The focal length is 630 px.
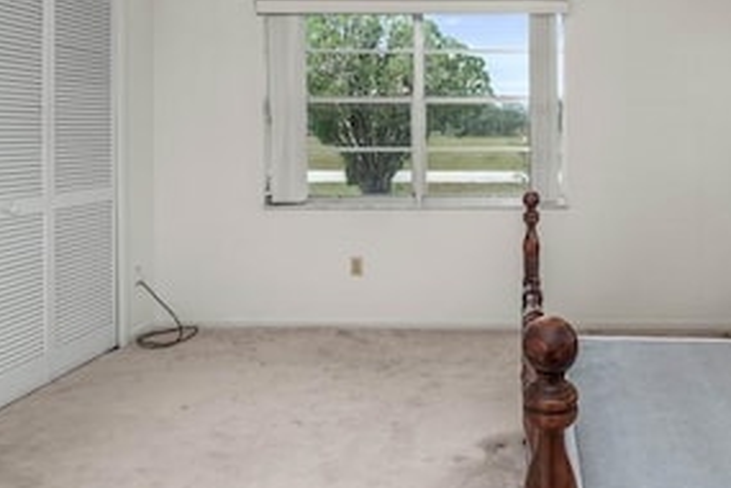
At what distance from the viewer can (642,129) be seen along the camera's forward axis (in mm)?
3273

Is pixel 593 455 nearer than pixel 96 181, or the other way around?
pixel 593 455

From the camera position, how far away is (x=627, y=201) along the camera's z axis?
3375 millimetres

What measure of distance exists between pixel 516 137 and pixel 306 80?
1.29m

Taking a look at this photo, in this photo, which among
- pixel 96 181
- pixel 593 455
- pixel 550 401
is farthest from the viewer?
pixel 96 181

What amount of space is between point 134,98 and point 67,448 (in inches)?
73.2

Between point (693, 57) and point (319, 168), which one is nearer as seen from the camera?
point (693, 57)

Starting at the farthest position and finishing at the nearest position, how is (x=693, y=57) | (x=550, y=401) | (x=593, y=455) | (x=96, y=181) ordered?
1. (x=96, y=181)
2. (x=693, y=57)
3. (x=593, y=455)
4. (x=550, y=401)

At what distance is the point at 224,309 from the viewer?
4.13 meters

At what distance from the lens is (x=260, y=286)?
406cm

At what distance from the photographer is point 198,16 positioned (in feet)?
12.7

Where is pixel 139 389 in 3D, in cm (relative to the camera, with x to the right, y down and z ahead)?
(-91, 59, 335)

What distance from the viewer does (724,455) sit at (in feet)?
4.20

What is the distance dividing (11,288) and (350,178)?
1600mm

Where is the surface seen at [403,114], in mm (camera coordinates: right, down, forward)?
(248, -780, 3746)

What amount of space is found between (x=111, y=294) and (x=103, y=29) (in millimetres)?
1383

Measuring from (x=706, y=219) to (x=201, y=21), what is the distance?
3.14 m

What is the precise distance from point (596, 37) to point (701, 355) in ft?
6.83

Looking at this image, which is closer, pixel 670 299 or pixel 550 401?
pixel 550 401

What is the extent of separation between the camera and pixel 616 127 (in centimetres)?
331

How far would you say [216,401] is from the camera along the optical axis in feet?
10.2

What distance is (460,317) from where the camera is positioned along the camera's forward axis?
3751 mm

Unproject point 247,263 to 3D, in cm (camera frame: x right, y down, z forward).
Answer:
(-61, 7, 407)
